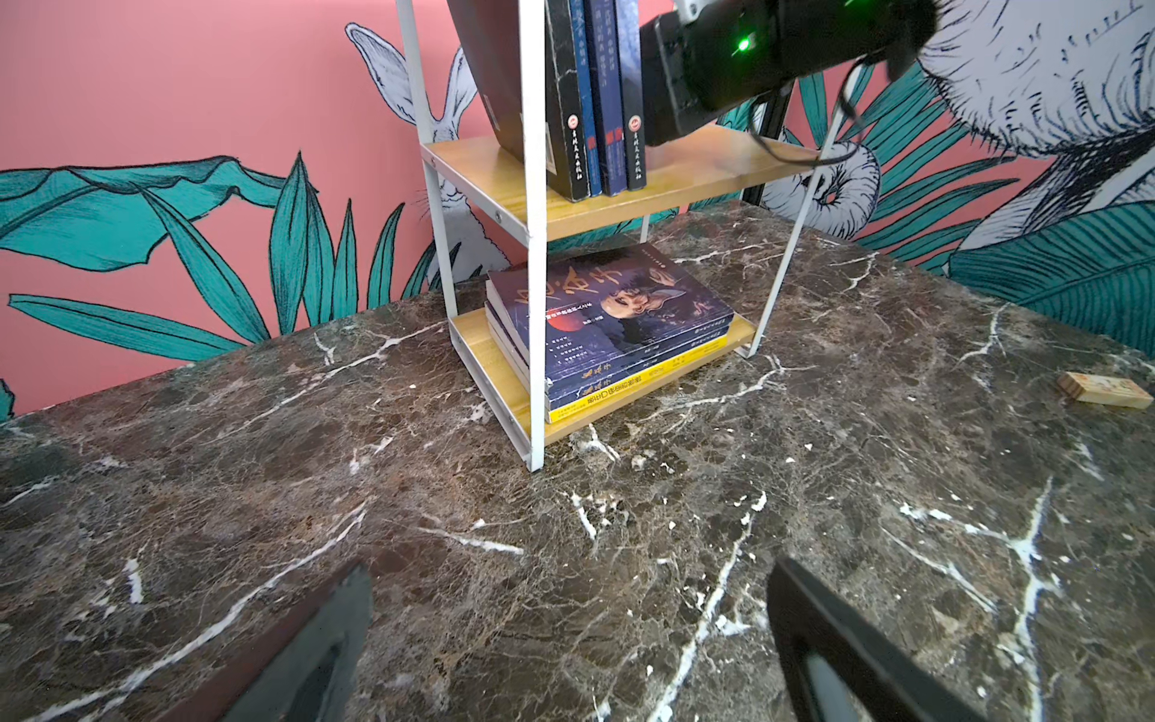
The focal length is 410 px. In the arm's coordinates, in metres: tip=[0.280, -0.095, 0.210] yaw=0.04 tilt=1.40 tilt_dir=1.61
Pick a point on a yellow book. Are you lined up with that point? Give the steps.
Yellow book: pixel (630, 384)
Going straight down, the gripper lands: below the image
Offset right in the image ≈ 0.064 m
Offset up in the image ≈ 0.238 m
Image right, in the arm's axes = (cos(yaw), sin(yaw)) = (cos(0.04), sin(0.04)) = (0.999, 0.040)
Image up, in the arm's axes = (-sin(yaw), cos(yaw)) = (-0.040, 0.999)
Move = offset right · image right + offset up · image up = 0.064 · (0.999, 0.040) + 0.238 · (-0.040, 0.999) = (0.054, 0.240) m
New position = tip + move = (0.280, -0.095) + (0.054, 0.240) = (0.334, 0.145) m
Distance to move = √(0.054² + 0.240²) = 0.246 m
Lined up (within 0.02 m)? 0.246 ≥ 0.02, so no
